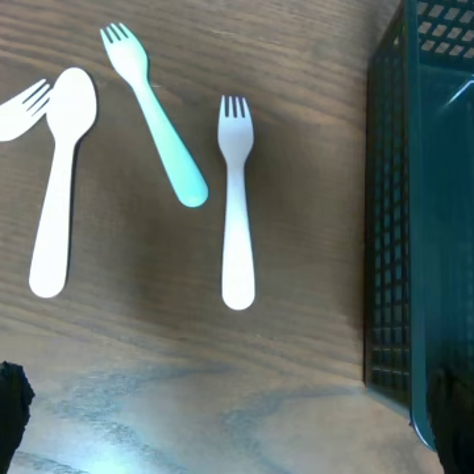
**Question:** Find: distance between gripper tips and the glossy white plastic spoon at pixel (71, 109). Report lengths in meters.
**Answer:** Something like 0.265 m.

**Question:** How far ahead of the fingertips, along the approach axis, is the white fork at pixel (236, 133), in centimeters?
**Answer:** 24.6 cm.

